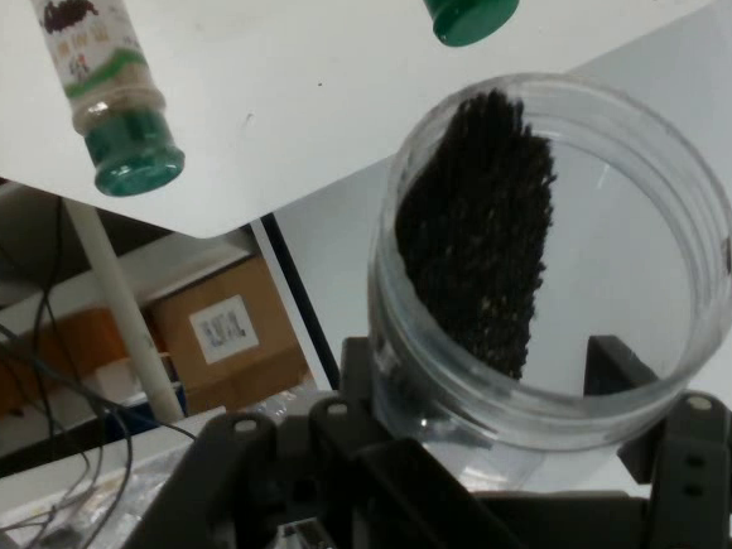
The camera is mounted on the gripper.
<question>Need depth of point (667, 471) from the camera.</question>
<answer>Somewhere near 4.6 inches.</answer>
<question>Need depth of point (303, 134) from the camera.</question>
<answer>Somewhere near 25.3 inches.</answer>
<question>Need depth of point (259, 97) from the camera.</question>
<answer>Somewhere near 21.2 inches.</answer>
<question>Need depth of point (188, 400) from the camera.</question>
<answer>Somewhere near 53.2 inches.</answer>
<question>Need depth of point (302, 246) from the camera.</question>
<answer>Somewhere near 44.7 inches.</answer>
